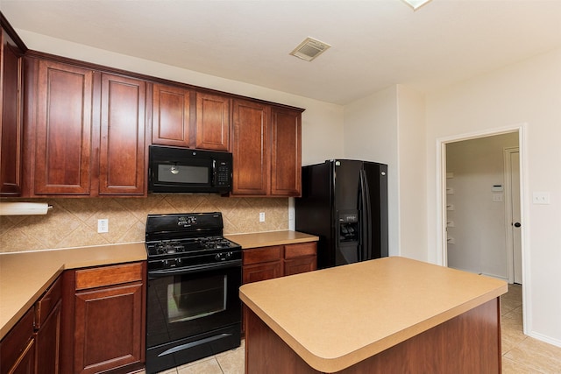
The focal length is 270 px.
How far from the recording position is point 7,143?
1.71m

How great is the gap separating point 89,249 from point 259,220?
167 centimetres

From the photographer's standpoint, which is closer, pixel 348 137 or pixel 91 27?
pixel 91 27

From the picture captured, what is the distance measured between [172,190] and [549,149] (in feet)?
11.3

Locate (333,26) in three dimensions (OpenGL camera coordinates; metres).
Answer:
(0.42, 1.26, -2.11)

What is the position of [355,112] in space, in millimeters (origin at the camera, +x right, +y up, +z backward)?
(1057, 1051, -3795)

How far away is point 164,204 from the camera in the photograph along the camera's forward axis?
106 inches

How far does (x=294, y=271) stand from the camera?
278 cm

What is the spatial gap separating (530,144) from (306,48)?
91.5 inches

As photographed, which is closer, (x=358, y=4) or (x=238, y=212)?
(x=358, y=4)

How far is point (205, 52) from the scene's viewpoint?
251 cm

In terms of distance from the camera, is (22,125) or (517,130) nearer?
(22,125)

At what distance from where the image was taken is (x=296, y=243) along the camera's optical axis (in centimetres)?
280

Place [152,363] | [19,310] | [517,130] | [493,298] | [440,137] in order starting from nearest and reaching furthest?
[19,310], [493,298], [152,363], [517,130], [440,137]

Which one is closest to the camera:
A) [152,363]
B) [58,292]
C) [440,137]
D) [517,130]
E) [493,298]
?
[493,298]

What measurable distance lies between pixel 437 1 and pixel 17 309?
115 inches

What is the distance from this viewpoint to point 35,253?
2105 mm

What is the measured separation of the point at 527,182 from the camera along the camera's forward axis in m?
2.59

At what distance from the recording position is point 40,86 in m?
1.96

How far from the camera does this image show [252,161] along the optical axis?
112 inches

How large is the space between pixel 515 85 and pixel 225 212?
3260 mm

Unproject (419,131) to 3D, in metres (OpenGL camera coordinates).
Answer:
(1.76, 0.70, -3.41)

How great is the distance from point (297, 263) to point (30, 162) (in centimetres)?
237
